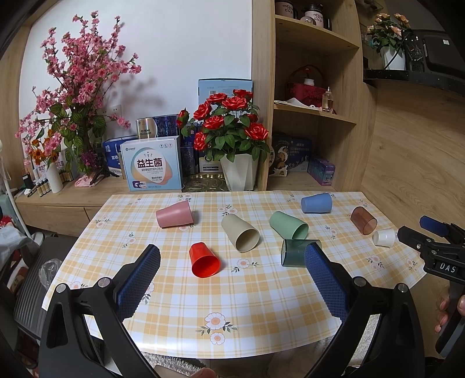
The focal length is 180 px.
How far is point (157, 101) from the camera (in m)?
0.847
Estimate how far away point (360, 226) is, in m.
0.492
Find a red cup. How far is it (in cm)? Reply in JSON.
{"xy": [205, 264], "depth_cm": 39.6}
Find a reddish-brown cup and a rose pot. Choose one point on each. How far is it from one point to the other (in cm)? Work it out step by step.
Reddish-brown cup: pixel (364, 221), depth ~ 47.3 cm
Rose pot: pixel (239, 174), depth ~ 70.9 cm
Gap across the image ~ 44.3 cm
Depth gap = 70.9 - 47.3 = 23.6 cm
Straight-line distance = sqrt(gap across the image**2 + depth gap**2) = sqrt(44.3**2 + 23.6**2) = 50.2 cm
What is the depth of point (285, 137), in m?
0.835
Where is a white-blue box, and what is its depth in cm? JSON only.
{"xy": [152, 162], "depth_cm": 72.4}
